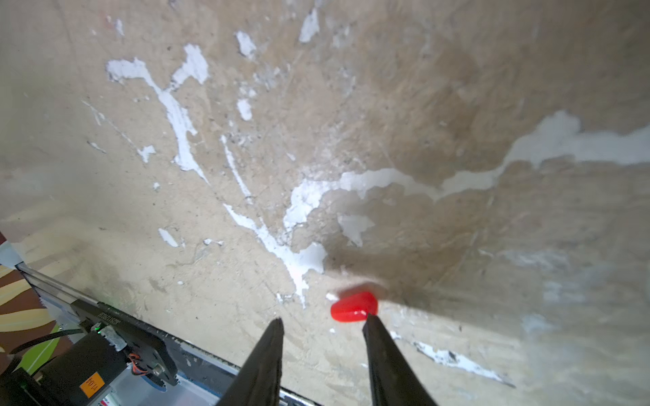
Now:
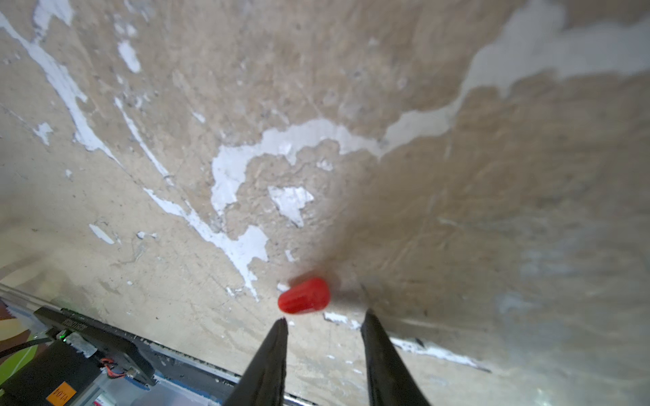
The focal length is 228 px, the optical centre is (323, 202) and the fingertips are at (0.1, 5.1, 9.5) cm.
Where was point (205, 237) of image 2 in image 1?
[269, 248]
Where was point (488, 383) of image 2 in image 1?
[512, 398]
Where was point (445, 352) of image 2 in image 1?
[474, 366]
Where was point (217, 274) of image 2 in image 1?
[271, 281]
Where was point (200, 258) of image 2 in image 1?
[259, 265]
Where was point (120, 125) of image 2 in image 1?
[219, 154]
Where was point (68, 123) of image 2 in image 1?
[172, 149]
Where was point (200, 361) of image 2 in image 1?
[229, 363]
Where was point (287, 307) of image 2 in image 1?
[332, 316]
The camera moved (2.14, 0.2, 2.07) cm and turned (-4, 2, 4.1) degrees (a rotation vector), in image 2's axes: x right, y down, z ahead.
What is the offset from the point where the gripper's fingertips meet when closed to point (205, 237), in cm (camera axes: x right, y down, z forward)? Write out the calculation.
In image 1: (269, 248)
Lens distortion: small
With the camera's turn undone = (269, 248) rotated by (4, -2, -4.1) degrees = (264, 236)
Shift in x = 264 − 205 = 59 px
Pixels from centre = 264 − 323 = -59 px
Depth = (focal length × move right − pixels from centre × move ahead) / shift = (228 × 2.14 − (-59) × 2.07) / 59 = (487.92 − (-122.13)) / 59 = 610.05 / 59 = 10.3 cm
Right of the camera = (x − centre x) × depth / focal length = (205 − 323) × 10.3 / 228 = -5.3 cm
Down from the camera = (y − centre y) × depth / focal length = (237 − 202) × 10.3 / 228 = 1.6 cm
Offset = (right, down, depth) − fingertips = (-5.3, 1.6, 10.3) − (0.1, 5.1, 9.5) = (-5.4, -3.5, 0.8) cm
If I closed now, would that point be between the fingertips? no
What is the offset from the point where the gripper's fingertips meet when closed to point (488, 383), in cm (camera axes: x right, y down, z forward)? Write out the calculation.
In image 1: (512, 398)
Lens distortion: small, but non-square pixels can throw off triangulation
Depth ≈ 8.9 cm
Right of the camera ≈ 6.5 cm
Down from the camera ≈ 6.6 cm
Offset = (right, down, depth) − fingertips = (6.5, 6.6, 8.9) − (0.1, 5.1, 9.5) = (6.4, 1.5, -0.6) cm
If I closed now, would that point be between the fingertips? no
